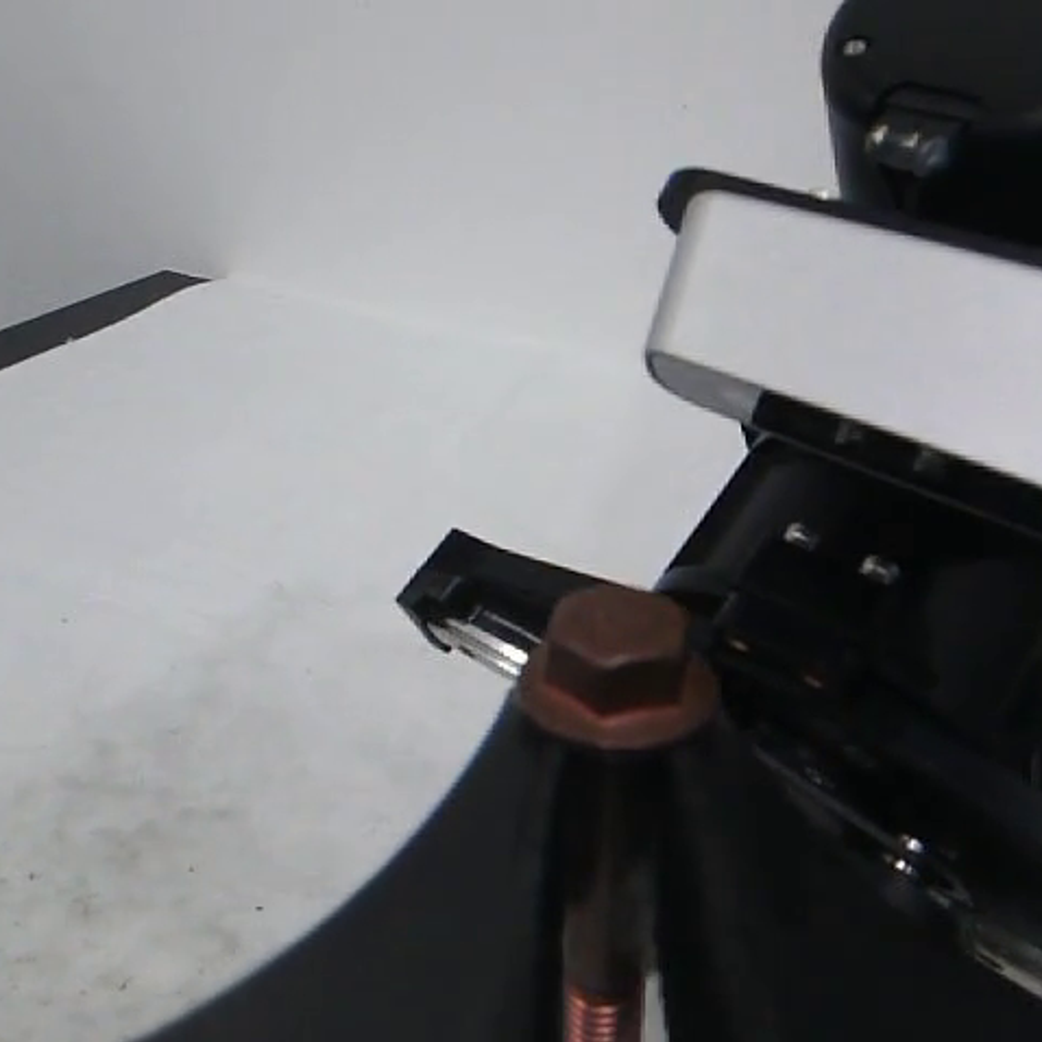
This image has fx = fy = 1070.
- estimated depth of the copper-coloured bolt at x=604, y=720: 10.4cm
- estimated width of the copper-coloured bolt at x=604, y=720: 2.0cm
